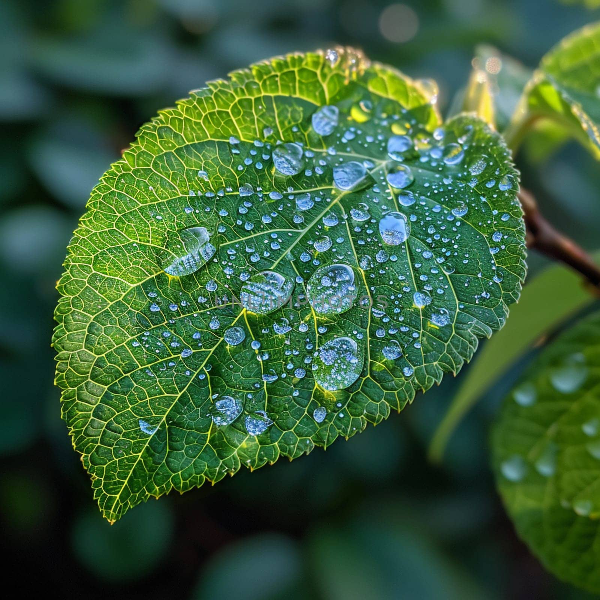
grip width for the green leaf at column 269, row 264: 2 in.
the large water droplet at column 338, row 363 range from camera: 4 in.
